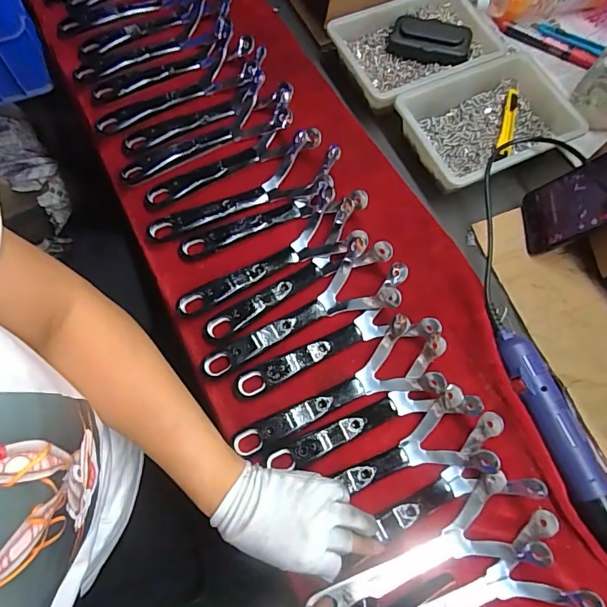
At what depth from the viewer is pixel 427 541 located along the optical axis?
42.3 cm

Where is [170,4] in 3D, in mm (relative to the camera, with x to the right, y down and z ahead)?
(-192, -430, 646)

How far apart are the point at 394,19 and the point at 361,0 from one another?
57mm

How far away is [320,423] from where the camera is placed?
0.451 meters

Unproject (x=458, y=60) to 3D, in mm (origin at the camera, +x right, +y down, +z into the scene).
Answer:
(204, -321, 597)

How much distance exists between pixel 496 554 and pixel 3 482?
1.344ft

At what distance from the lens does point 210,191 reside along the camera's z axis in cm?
54.3

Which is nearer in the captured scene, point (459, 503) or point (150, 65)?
point (459, 503)

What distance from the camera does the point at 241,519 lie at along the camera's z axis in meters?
0.361

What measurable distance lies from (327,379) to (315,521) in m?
0.154

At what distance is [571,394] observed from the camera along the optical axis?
0.478 metres

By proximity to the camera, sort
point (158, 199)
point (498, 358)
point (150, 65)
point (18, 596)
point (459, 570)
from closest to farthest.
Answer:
point (18, 596) < point (459, 570) < point (498, 358) < point (158, 199) < point (150, 65)

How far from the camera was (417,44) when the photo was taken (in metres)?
0.603

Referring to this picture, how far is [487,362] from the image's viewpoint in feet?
1.554

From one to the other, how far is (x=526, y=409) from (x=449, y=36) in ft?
1.567

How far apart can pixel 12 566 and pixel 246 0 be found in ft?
2.403

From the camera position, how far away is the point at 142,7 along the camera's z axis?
651 mm

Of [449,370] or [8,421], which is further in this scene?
[449,370]

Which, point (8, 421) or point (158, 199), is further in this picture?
point (158, 199)

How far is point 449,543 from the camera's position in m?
0.421

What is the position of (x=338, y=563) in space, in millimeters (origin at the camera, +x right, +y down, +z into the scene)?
(30, 222, 371)

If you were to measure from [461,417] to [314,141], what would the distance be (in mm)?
362

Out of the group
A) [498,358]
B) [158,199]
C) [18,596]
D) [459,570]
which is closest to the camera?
[18,596]
